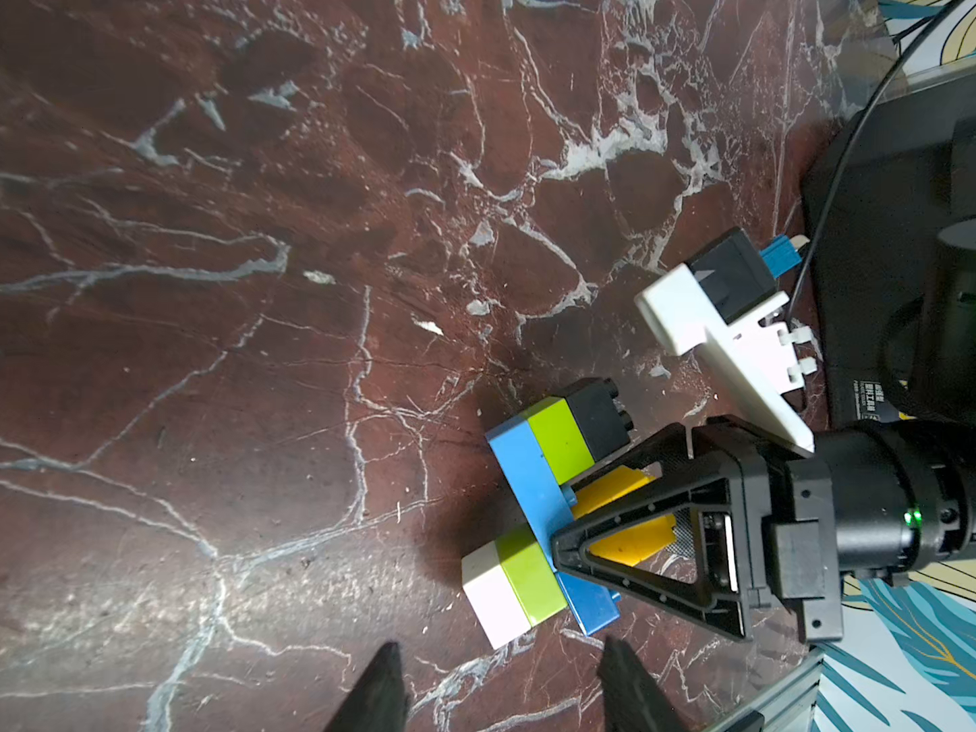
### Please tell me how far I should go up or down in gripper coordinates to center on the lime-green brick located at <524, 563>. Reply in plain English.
It's 7.2 cm down.

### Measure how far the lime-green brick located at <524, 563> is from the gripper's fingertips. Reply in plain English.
12.1 cm from the fingertips.

